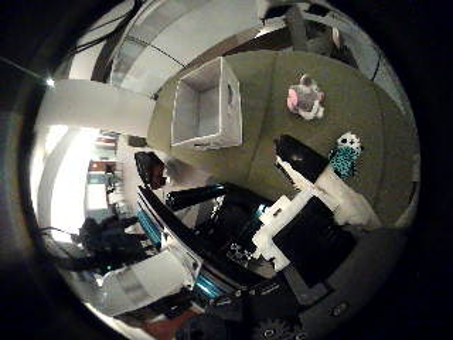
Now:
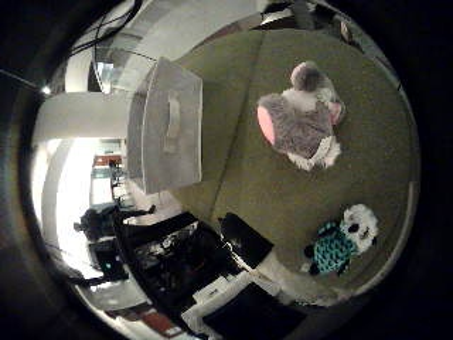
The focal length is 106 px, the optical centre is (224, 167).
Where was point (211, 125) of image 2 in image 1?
[248, 105]
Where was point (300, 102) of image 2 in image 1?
[305, 89]
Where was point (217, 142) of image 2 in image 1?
[254, 115]
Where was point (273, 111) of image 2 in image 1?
[296, 88]
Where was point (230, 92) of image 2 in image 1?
[259, 87]
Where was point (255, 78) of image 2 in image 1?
[275, 80]
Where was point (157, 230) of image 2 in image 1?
[198, 191]
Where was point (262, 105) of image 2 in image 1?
[291, 86]
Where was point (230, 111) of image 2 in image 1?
[261, 97]
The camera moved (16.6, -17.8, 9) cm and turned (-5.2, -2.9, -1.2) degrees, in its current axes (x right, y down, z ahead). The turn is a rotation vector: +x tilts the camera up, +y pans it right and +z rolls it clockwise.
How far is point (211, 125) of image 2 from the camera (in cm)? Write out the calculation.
Match in image 1: (248, 105)
Lens distortion: too large to triangulate
Depth ~ 28.8 cm
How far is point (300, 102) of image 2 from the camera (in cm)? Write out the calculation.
Match in image 1: (305, 89)
Lens distortion: too large to triangulate
Depth ~ 9.2 cm
